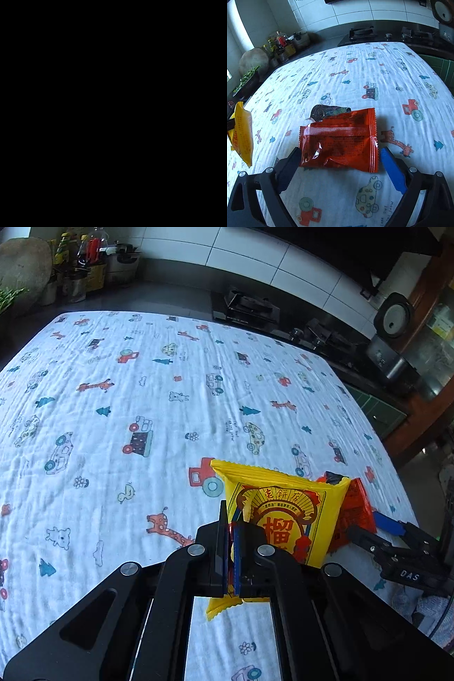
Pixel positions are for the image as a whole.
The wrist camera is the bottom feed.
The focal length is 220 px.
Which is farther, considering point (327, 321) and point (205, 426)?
point (327, 321)

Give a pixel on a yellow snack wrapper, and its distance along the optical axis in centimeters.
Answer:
(283, 513), 11.4 centimeters

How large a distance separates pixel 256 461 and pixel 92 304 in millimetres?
635

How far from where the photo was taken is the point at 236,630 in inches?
5.25

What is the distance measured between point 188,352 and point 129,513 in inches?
11.44

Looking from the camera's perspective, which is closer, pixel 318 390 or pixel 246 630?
pixel 246 630

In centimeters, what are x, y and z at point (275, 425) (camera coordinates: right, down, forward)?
(6.9, -4.1, 29.7)

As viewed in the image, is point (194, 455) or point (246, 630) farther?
point (194, 455)

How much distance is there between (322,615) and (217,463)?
95 millimetres

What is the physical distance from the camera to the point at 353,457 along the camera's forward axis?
321mm

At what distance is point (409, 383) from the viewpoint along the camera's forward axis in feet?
2.406

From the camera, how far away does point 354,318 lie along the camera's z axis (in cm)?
91.4

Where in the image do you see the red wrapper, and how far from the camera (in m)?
(353, 510), 0.230 m

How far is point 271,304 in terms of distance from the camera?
682 millimetres

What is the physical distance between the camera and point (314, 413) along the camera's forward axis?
0.356 metres

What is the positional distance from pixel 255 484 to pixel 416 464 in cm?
349.9

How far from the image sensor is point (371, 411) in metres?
0.823

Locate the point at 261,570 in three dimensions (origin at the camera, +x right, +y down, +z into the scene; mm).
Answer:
(13, 44, 73)

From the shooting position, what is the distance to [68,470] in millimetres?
168
